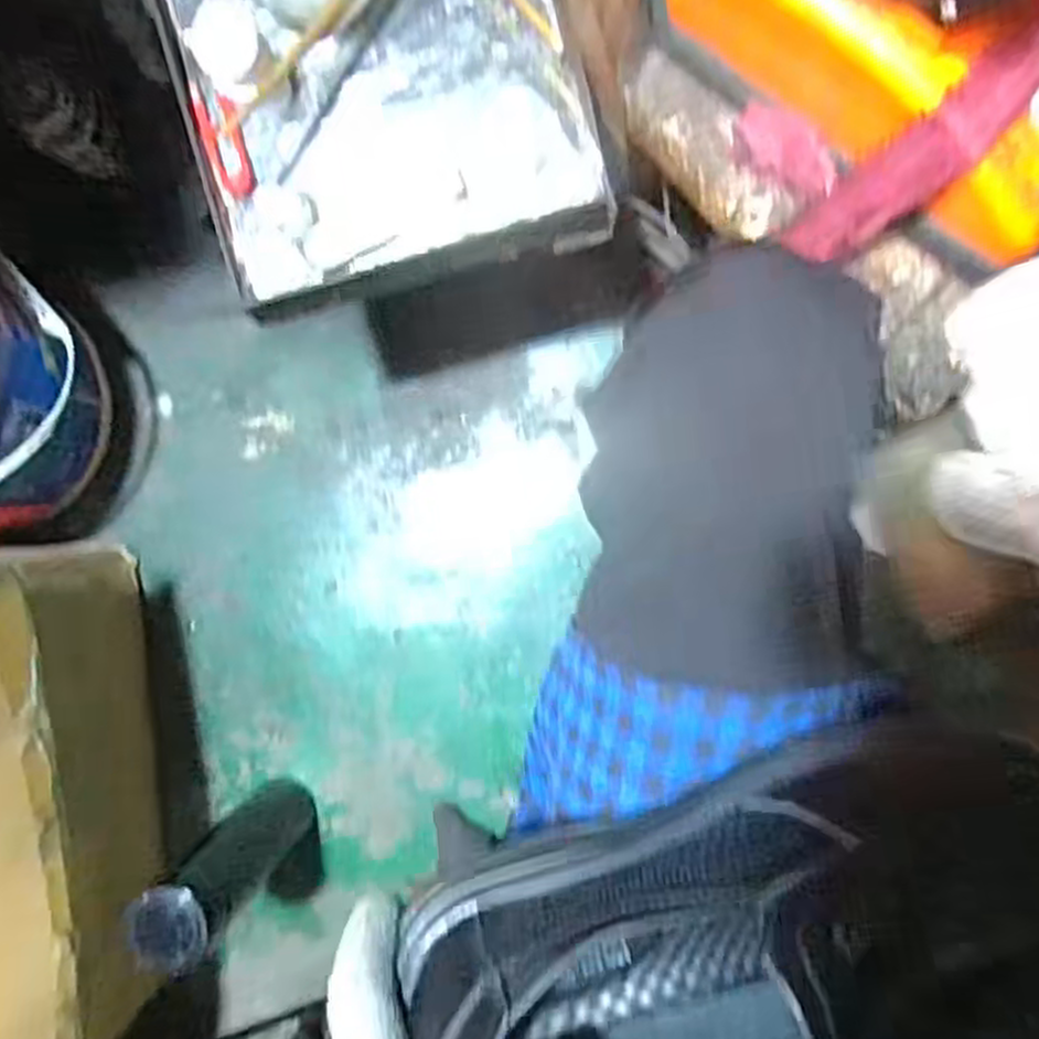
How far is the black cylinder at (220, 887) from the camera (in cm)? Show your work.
Endpoints: (137, 961), (317, 809)
Real size ≈ 18.9 cm
Size in pixels = √((317 - 137)² + (961 - 809)²) = 236 px
Focal length ≈ 860 px
Depth = focal length × real size / size in pixels = 860 × 18.9 / 236 = 68.9 cm
